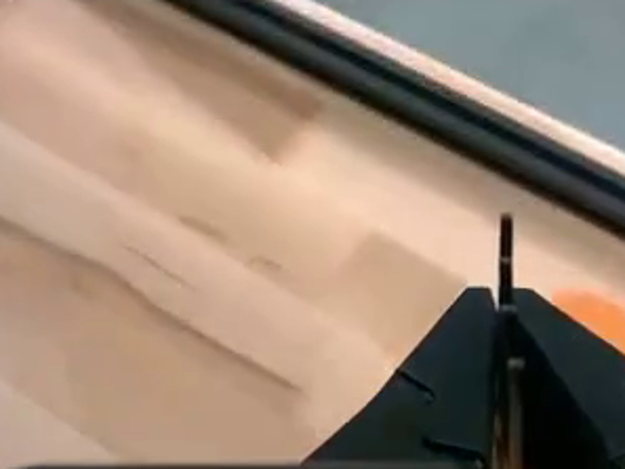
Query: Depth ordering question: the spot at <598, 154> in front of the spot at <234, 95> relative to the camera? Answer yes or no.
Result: Yes
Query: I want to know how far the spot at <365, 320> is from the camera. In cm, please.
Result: Approx. 29.3 cm
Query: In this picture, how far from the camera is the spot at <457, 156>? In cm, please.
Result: Approx. 31.7 cm
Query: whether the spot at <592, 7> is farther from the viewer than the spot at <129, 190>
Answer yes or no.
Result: Yes
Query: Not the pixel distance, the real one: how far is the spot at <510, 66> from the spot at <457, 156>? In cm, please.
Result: Approx. 111.8 cm
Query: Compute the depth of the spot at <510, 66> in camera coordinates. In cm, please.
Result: Approx. 134.0 cm
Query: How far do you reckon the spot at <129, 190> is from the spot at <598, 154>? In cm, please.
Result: Approx. 21.5 cm
